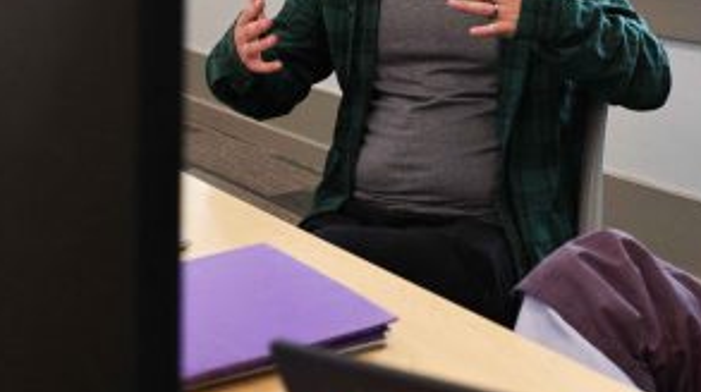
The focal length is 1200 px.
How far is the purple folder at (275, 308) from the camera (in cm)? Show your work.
Opposite edges: (181, 373), (395, 319)
Actual size ≈ 20.5 cm
Apparent size = √((395 − 181)² + (373 − 319)²) = 221 px
Depth = focal length × actual size ÷ apparent size = 1200 × 20.5 ÷ 221 = 111.3 cm
